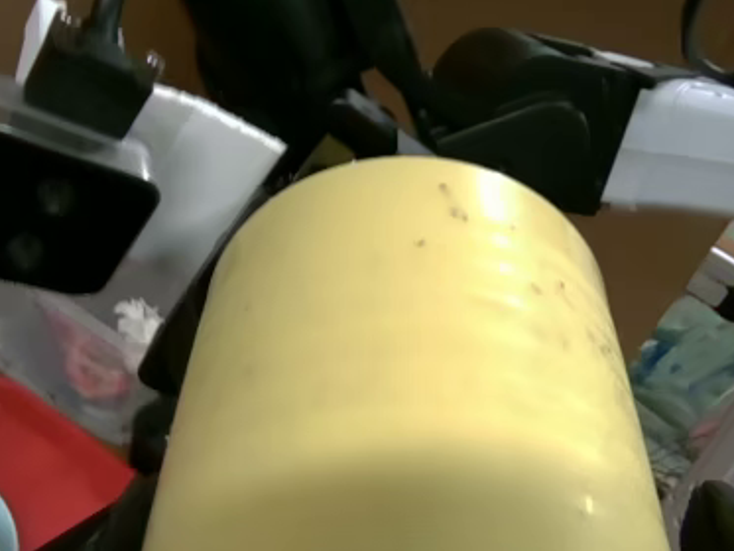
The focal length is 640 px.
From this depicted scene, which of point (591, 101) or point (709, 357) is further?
point (709, 357)

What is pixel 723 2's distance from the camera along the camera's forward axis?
723mm

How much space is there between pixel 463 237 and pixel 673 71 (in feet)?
0.67

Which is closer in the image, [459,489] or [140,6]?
[459,489]

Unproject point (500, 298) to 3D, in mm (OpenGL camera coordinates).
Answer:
(17, -3, -80)

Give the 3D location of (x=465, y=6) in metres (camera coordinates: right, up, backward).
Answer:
(0.125, 0.339, -0.801)

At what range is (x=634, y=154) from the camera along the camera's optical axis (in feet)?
0.79

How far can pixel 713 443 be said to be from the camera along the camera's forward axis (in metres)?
0.39

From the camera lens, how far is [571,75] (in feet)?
0.73

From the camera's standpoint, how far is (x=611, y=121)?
0.23 meters

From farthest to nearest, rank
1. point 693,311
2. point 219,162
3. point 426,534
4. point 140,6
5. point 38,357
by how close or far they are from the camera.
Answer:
point 693,311, point 140,6, point 38,357, point 219,162, point 426,534

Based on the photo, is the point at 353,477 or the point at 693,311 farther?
the point at 693,311

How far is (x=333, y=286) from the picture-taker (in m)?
0.08

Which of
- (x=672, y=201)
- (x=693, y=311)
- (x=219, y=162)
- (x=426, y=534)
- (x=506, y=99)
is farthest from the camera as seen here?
(x=693, y=311)

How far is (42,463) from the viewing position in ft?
1.59

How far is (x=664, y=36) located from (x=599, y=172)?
0.61 metres

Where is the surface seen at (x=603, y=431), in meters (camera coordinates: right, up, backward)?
(0.029, -0.019, -0.075)

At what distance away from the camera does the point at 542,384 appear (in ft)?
0.24

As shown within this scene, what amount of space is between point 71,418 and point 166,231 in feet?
1.37

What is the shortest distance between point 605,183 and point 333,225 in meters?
0.18

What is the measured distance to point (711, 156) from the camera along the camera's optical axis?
0.25 m

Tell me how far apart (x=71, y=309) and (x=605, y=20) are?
25.88 inches

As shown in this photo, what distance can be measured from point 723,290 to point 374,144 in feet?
4.07
